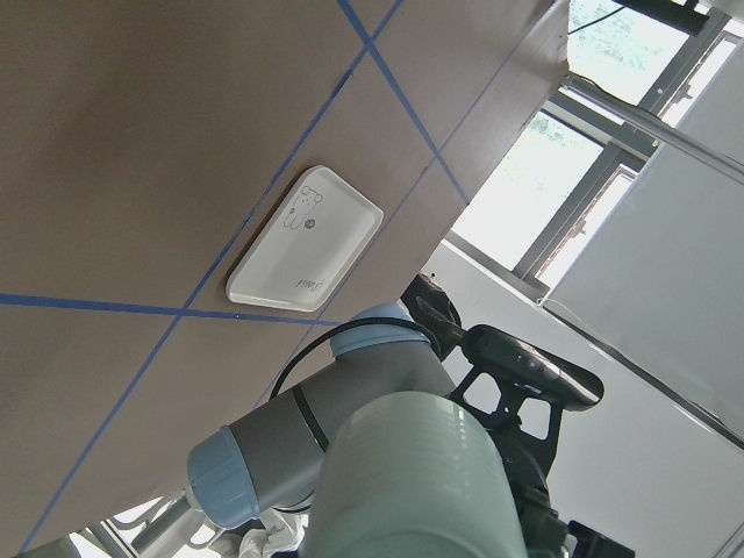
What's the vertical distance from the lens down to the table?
37.2 centimetres.
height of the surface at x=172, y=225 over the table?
0.0 centimetres.
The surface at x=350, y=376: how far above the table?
26.0 centimetres.
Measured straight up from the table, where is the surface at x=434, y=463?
36.6 centimetres.
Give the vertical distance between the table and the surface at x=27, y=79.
0.0 centimetres.
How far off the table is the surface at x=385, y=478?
35.6 centimetres.
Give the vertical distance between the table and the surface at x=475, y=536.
39.0 centimetres.
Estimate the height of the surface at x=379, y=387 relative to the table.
28.5 centimetres.
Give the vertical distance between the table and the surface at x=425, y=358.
29.8 centimetres.
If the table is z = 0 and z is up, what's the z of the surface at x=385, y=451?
34.9 centimetres.
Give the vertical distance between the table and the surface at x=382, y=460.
35.1 centimetres.
